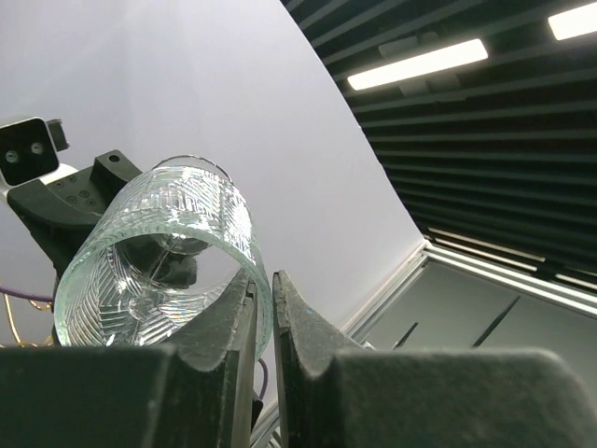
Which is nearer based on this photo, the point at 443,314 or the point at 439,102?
the point at 439,102

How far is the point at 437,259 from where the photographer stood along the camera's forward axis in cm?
96.8

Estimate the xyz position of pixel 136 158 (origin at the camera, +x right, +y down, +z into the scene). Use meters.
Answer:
(-0.286, -0.116, 0.693)

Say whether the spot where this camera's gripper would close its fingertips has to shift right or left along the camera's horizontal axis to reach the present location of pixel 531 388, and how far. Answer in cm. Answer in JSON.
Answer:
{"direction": "right", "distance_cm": 3.2}

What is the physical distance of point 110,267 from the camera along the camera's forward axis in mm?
159

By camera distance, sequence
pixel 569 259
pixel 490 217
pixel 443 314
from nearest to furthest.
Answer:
pixel 569 259, pixel 490 217, pixel 443 314

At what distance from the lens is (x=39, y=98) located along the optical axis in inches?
24.92

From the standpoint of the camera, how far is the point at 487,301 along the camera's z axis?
3.50 m

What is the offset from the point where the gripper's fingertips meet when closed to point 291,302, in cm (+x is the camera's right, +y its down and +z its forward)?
(1.1, 0.1, -4.4)

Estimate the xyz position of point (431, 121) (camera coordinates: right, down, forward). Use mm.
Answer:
(882, -681, 2761)

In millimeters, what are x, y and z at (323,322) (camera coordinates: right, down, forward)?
(6, 23, 94)

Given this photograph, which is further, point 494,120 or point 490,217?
point 490,217

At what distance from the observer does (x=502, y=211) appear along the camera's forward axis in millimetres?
3052

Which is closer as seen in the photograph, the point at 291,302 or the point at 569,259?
the point at 291,302

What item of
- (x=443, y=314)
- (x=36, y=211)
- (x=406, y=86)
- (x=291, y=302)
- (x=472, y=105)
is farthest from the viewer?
(x=443, y=314)

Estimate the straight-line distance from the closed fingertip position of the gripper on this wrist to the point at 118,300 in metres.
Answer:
0.06

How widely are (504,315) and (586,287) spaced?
0.60 metres

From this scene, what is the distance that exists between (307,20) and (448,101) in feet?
3.60

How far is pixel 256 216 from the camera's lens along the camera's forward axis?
80.1cm

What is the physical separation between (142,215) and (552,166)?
2.80m

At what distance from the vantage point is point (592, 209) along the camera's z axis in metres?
2.49

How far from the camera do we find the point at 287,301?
0.346 ft

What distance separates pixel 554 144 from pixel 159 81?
234.8cm

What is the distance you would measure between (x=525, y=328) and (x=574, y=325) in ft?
1.00

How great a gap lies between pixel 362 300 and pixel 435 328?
2851 mm

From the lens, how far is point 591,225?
256.8cm

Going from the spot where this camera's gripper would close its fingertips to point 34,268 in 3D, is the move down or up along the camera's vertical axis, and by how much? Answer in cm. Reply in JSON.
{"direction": "down", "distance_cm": 6.0}
